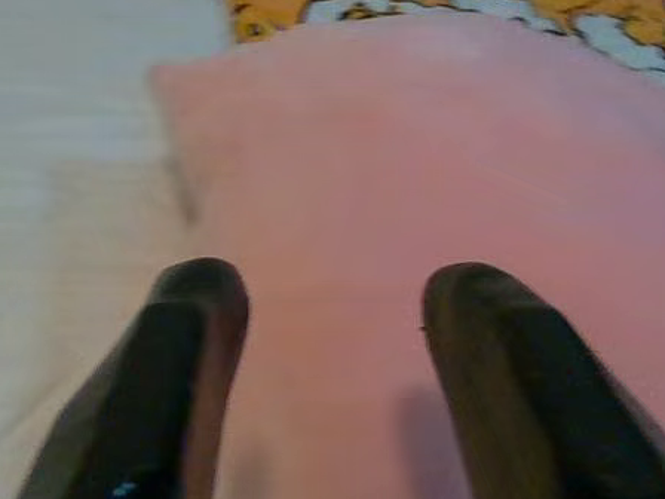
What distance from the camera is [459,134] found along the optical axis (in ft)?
0.779

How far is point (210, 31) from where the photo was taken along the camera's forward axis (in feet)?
1.884

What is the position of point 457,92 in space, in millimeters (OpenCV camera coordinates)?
(53, -67, 258)

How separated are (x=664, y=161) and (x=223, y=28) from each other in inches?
17.67

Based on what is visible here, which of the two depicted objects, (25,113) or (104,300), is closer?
(104,300)

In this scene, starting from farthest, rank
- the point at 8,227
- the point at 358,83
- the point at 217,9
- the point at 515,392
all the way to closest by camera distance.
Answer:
the point at 217,9 > the point at 8,227 > the point at 358,83 > the point at 515,392

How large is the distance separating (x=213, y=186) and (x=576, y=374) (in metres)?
0.225

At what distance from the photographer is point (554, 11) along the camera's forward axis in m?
0.756

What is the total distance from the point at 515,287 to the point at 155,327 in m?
0.052

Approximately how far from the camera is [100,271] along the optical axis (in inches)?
13.07

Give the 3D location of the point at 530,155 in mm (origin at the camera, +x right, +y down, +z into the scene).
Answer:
(74, -36, 231)

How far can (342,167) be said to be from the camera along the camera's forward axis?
23.8 cm

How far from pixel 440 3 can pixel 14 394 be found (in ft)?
2.047

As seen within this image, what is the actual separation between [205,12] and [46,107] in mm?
230

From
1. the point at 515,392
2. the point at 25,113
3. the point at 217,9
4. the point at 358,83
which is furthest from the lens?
the point at 217,9

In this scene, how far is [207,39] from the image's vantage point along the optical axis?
0.560 meters

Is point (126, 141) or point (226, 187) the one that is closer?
point (226, 187)

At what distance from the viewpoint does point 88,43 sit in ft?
1.700

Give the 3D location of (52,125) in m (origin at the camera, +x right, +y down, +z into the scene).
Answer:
(-0.205, -0.091, 0.424)

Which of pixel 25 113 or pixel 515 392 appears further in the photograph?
pixel 25 113

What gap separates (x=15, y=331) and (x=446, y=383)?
10.49 inches

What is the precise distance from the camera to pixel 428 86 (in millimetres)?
262

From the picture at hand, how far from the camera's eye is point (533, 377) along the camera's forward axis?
71 millimetres
